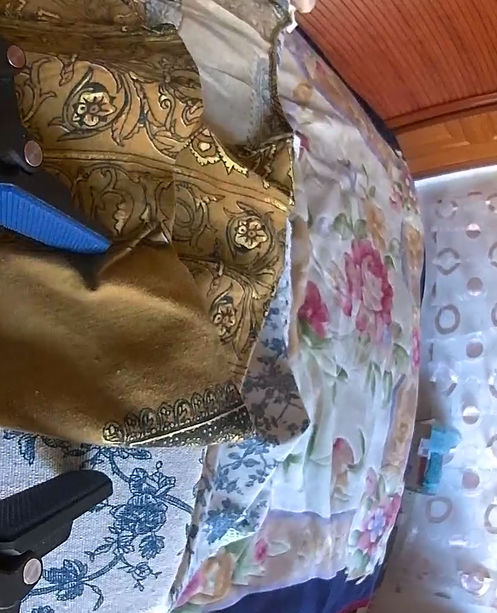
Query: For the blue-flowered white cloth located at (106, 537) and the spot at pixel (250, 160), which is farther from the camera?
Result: As for the blue-flowered white cloth located at (106, 537) and the spot at pixel (250, 160), the farther away is the spot at pixel (250, 160).
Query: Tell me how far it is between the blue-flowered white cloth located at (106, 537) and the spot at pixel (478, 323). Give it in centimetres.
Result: The straight-line distance between the blue-flowered white cloth located at (106, 537) and the spot at pixel (478, 323) is 187.5cm.
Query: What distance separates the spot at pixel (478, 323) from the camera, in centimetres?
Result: The z-distance from the camera to the spot at pixel (478, 323) is 155.0cm.
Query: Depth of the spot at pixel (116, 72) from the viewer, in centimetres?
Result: The z-distance from the camera to the spot at pixel (116, 72) is 10.5cm.
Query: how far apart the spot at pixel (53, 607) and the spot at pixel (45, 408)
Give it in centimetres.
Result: The distance from the spot at pixel (53, 607) to the spot at pixel (45, 408) is 7.8cm.
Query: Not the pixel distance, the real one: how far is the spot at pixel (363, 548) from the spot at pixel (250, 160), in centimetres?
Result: The spot at pixel (363, 548) and the spot at pixel (250, 160) are 98.4cm apart.
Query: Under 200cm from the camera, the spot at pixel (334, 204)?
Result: Yes
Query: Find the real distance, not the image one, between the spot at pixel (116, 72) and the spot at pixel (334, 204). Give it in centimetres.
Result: Measured in 3D, the distance from the spot at pixel (116, 72) to the spot at pixel (334, 204) is 75.0cm.
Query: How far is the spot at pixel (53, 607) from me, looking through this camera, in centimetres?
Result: In this image, the depth of the spot at pixel (53, 607) is roughly 8.1cm.
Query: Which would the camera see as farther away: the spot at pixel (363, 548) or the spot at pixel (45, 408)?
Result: Of the spot at pixel (363, 548) and the spot at pixel (45, 408), the one farther from the camera is the spot at pixel (363, 548).
